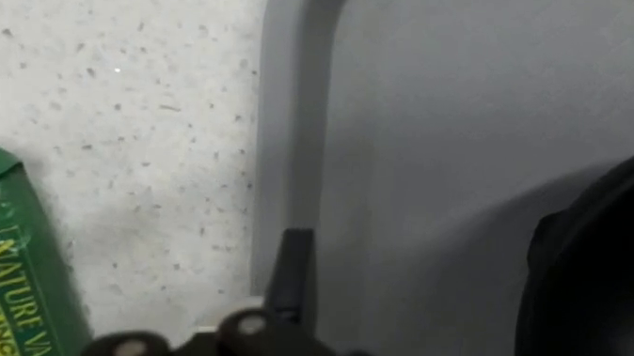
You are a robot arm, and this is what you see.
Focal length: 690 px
Input: Does the spot at pixel (633, 102) lie farther from the camera than the spot at pixel (267, 306)?
Output: yes
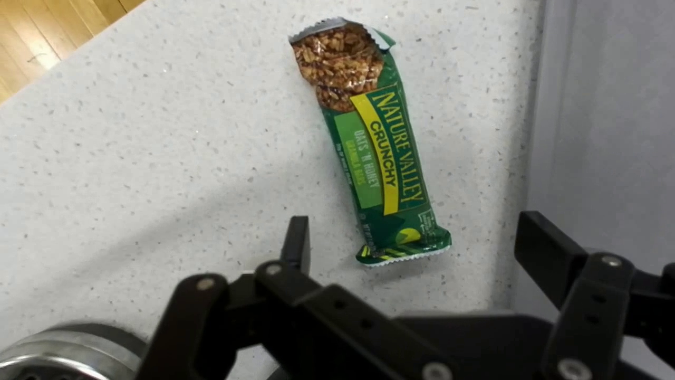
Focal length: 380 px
Input: Does the spot at pixel (35, 209) lie farther from the camera than the spot at pixel (406, 140)?
Output: yes
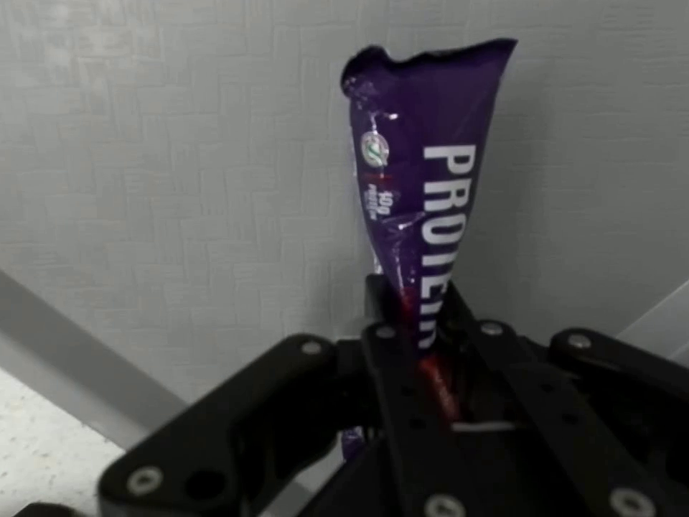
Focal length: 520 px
Input: Does the spot at pixel (620, 74) lie farther from the camera than the spot at pixel (574, 377)?
Output: yes
